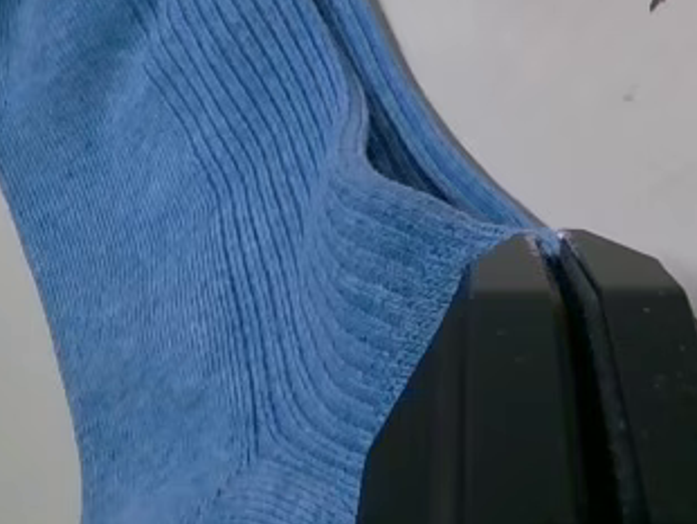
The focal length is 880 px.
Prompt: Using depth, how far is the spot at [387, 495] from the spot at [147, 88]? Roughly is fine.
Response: 14 cm

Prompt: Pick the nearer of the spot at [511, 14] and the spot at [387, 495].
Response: the spot at [387, 495]

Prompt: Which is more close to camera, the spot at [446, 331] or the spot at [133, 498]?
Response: the spot at [446, 331]

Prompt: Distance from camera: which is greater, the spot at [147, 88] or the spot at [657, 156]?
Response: the spot at [147, 88]

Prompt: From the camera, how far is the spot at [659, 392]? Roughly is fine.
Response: 6 cm

